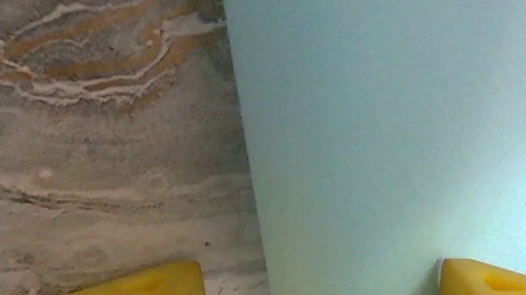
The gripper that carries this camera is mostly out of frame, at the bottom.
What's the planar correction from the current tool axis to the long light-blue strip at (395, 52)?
13 mm right and 41 mm up.
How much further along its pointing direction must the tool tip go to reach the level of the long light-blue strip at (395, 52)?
17 mm forward.
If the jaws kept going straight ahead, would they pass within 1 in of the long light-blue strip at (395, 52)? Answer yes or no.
no
